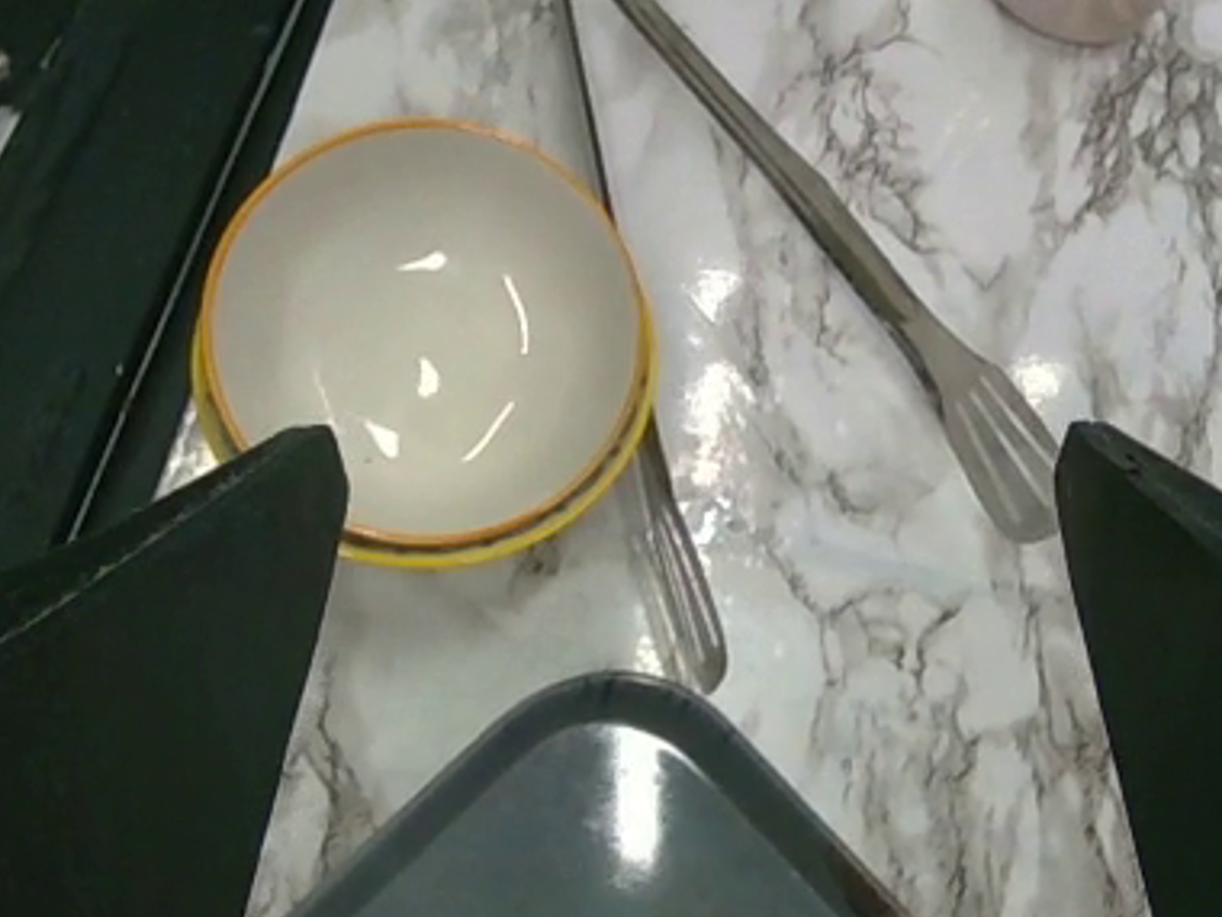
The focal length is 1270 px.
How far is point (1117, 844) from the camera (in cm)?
38.3
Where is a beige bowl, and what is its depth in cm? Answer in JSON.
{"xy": [426, 291], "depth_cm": 34.7}
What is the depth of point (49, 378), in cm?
37.1
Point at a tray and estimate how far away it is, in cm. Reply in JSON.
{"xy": [612, 886], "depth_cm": 34.2}
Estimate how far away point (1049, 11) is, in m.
0.51
